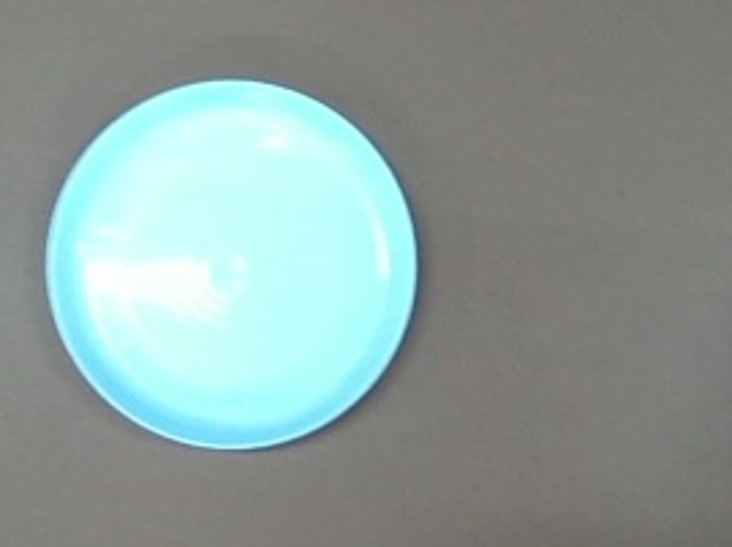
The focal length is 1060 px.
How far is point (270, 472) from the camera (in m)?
0.556
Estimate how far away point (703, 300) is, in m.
0.553
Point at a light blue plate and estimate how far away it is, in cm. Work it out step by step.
Location: (235, 251)
Edges: (47, 265), (414, 265)
Span in the image = 414 - 47 = 367 px
Actual span ≈ 18.6 cm
Depth = focal length × actual span / span in the image = 1060 × 18.6 / 367 = 53.7 cm
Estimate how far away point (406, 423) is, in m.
0.555
